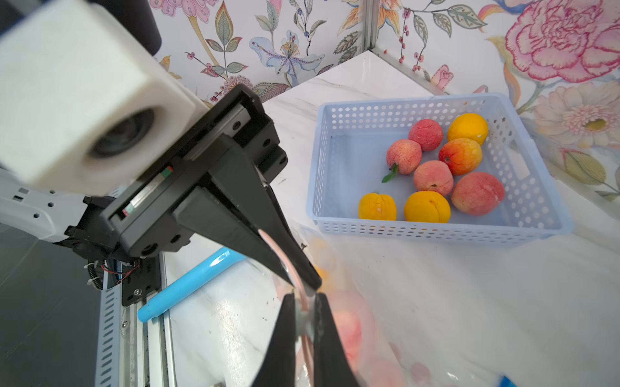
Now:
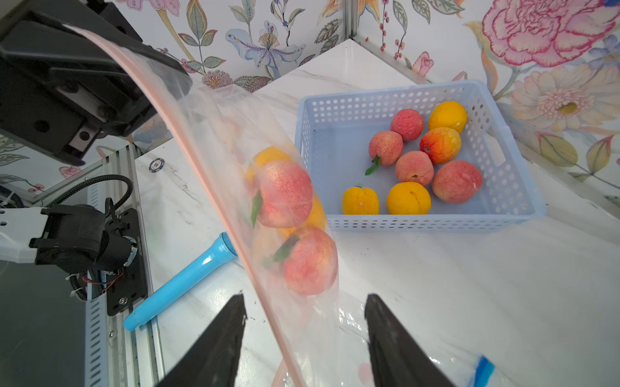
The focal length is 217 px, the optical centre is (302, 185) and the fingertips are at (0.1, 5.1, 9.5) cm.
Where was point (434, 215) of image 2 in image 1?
[454, 225]
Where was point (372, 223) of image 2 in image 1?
[389, 230]
